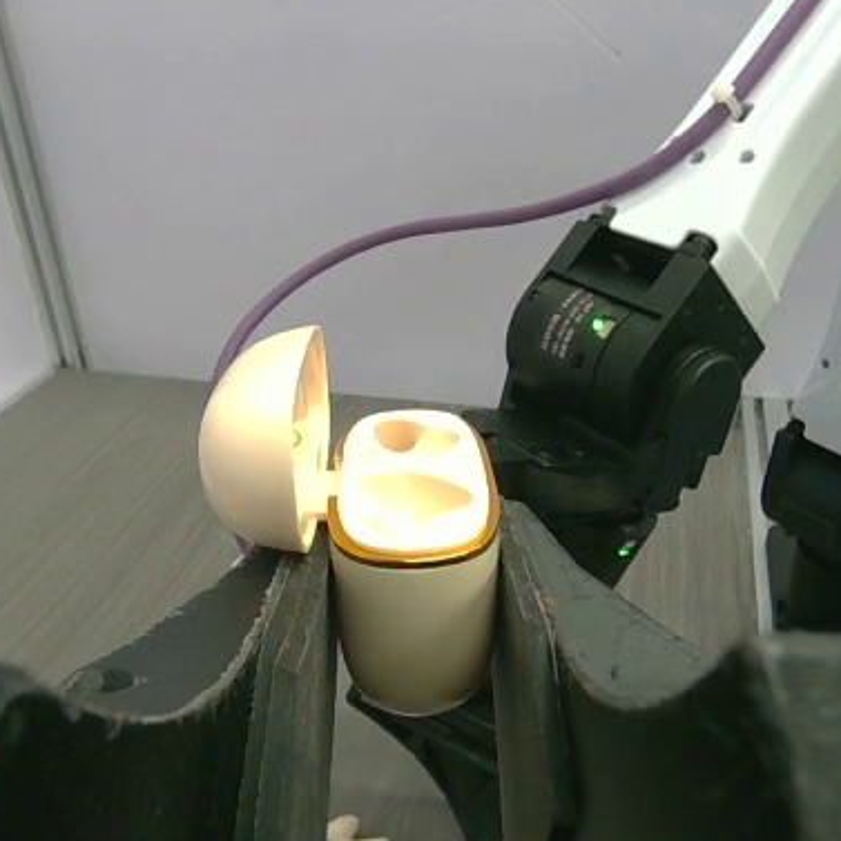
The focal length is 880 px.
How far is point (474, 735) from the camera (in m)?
0.370
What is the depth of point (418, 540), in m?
0.108
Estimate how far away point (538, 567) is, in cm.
10.7
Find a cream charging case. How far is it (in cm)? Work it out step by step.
Location: (404, 498)
Endpoints: (246, 353), (489, 647)
Apparent size = sqrt((489 - 246)**2 + (647 - 353)**2) = 381 px
Actual size ~ 5.0 cm
Depth = focal length * actual size / apparent size = 880 * 5.0 / 381 = 11.5 cm
